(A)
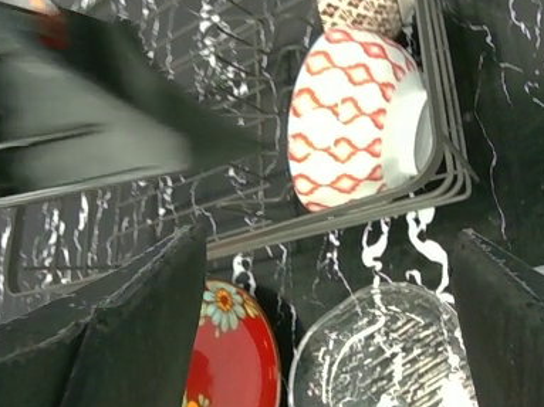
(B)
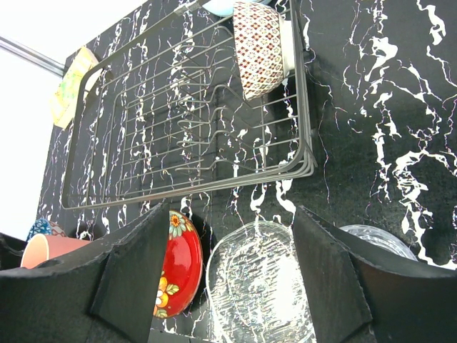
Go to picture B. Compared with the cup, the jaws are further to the right in the image.
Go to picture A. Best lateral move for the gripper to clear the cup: left.
